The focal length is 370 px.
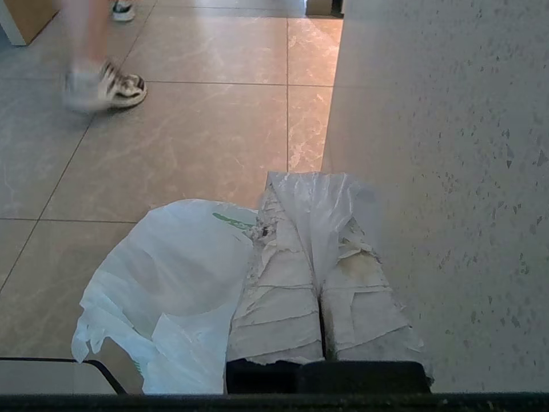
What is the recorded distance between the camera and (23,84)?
1284mm

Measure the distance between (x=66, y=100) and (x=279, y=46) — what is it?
815 millimetres

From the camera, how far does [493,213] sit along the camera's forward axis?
15.7cm

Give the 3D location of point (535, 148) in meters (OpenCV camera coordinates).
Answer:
(0.093, -0.021, 0.132)

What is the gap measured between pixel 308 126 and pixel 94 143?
648 mm

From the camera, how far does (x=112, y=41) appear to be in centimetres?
146.3

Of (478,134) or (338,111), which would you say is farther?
(338,111)

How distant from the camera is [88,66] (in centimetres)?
108.3

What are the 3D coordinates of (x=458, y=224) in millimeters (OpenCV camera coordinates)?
(92, 9, 186)

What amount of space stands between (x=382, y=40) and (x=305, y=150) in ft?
2.50

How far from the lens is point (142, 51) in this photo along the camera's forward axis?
144.8 cm

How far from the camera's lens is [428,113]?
22.7 centimetres

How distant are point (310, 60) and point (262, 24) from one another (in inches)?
13.89

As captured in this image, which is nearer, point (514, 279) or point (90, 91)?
point (514, 279)

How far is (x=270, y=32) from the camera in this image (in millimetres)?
1570

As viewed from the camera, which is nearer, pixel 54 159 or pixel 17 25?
pixel 54 159

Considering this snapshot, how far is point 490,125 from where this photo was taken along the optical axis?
0.16m
